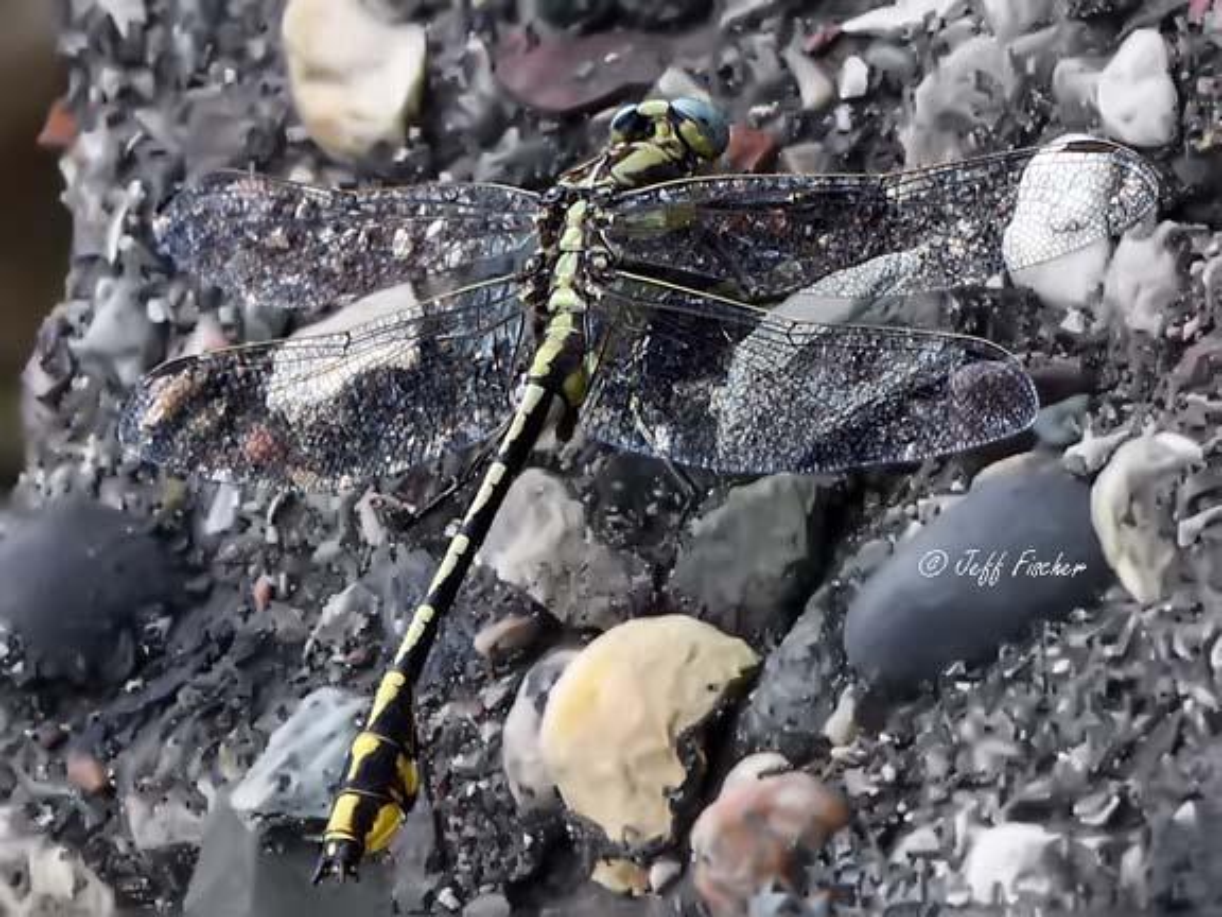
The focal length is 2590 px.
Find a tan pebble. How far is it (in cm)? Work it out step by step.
Location: (637, 720)
Endpoints: (584, 818), (694, 618)
Apparent size = sqrt((694 - 584)**2 + (818 - 618)**2) = 228 px
True size ~ 1.4 cm
Depth = focal length * true size / apparent size = 2590 * 1.4 / 228 = 15.9 cm
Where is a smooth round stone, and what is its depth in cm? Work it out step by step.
Location: (979, 578)
Endpoints: (849, 661), (1089, 506)
Apparent size = sqrt((1089 - 849)**2 + (661 - 506)**2) = 286 px
True size ~ 1.6 cm
Depth = focal length * true size / apparent size = 2590 * 1.6 / 286 = 14.5 cm
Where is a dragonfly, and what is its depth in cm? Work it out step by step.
Location: (603, 336)
Endpoints: (128, 446), (1155, 209)
Apparent size = sqrt((1155 - 128)**2 + (446 - 209)**2) = 1054 px
True size ~ 6.7 cm
Depth = focal length * true size / apparent size = 2590 * 6.7 / 1054 = 16.5 cm
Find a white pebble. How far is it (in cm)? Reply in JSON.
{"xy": [1140, 92], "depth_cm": 15.7}
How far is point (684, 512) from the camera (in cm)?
16.6
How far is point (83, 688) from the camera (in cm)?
18.3
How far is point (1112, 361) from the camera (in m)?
0.156
